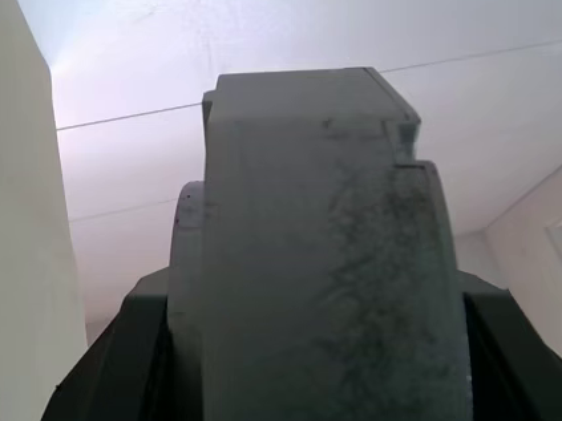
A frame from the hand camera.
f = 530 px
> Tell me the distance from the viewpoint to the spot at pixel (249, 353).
6 cm
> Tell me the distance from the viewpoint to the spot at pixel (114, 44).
79 cm
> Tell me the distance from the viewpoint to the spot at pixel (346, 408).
6 cm
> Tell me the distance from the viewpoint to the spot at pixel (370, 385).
6 cm
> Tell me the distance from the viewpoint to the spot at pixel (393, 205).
7 cm
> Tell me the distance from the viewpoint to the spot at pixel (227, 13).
79 cm
